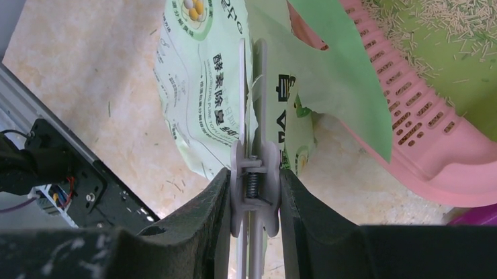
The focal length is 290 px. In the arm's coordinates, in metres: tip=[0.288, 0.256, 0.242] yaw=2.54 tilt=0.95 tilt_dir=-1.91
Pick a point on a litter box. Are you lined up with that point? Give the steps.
Litter box: pixel (465, 168)
Going straight down, the gripper lands at: (259, 173)
Offset right in the picture ≈ 0.125 m
Offset up in the picture ≈ -0.003 m
Picture right, in the arm's axes = (cos(yaw), sin(yaw)) = (cos(2.54), sin(2.54)) = (-0.824, 0.566)
Picture up, in the arm's axes = (-sin(yaw), cos(yaw)) = (-0.566, -0.824)
Move = offset right × picture right + offset up × picture up = 0.125 × (-0.824, 0.566) + (-0.003) × (-0.566, -0.824) = (-0.101, 0.073) m
New position = tip + move = (0.288, 0.256) + (-0.101, 0.073) = (0.187, 0.329) m
Distance to move = √((-0.101)² + 0.073²) = 0.125 m
Lined up (within 0.02 m)? 0.125 ≥ 0.02, so no
